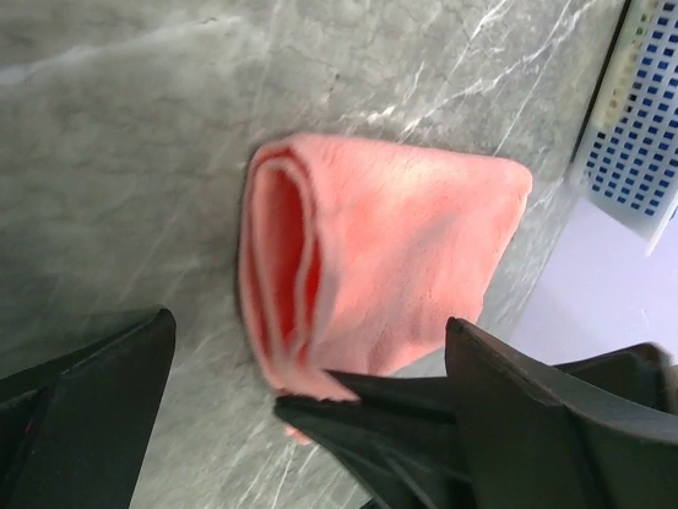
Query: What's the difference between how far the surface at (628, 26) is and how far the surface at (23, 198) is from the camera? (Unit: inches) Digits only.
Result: 12.8
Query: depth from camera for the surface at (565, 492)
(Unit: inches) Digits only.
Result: 2.9
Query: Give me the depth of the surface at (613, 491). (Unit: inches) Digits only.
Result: 2.4
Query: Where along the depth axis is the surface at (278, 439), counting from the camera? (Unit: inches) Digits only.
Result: 9.7
